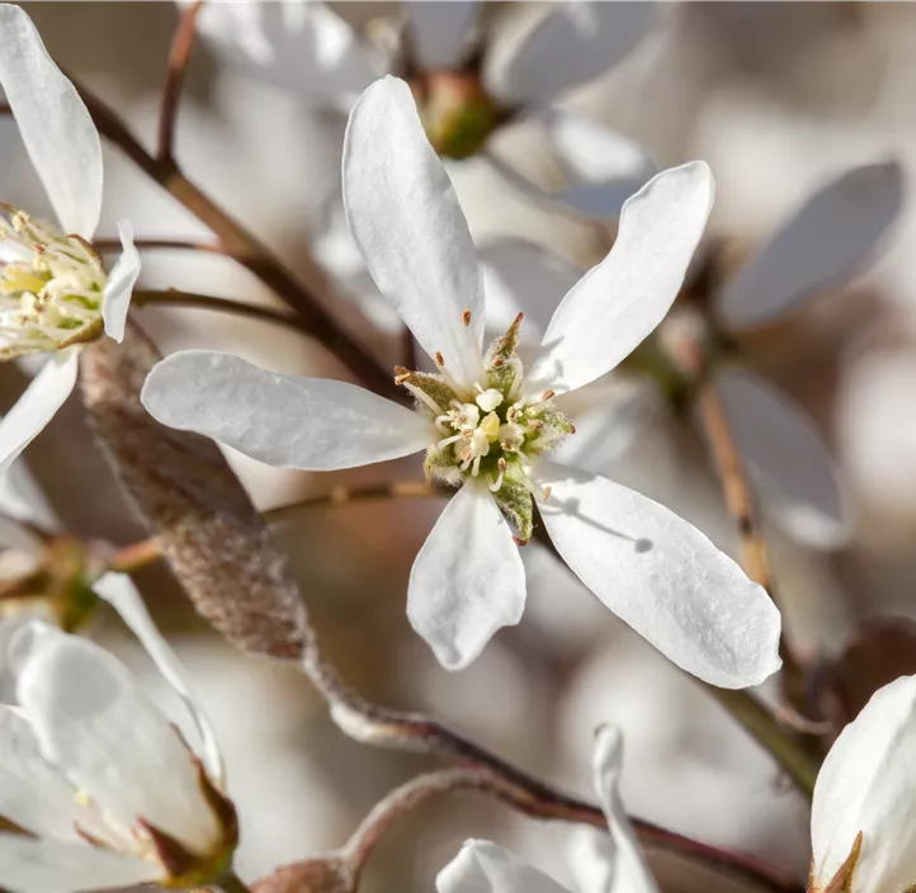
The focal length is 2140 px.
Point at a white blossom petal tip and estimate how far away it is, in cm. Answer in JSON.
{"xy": [414, 228], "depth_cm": 8.3}
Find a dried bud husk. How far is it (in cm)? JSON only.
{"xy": [192, 506], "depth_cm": 8.7}
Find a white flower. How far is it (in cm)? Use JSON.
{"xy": [487, 428], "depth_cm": 8.7}
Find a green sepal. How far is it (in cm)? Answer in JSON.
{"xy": [504, 358], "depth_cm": 8.9}
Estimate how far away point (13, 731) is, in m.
0.083
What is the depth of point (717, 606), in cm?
8.1
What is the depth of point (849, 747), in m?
0.080
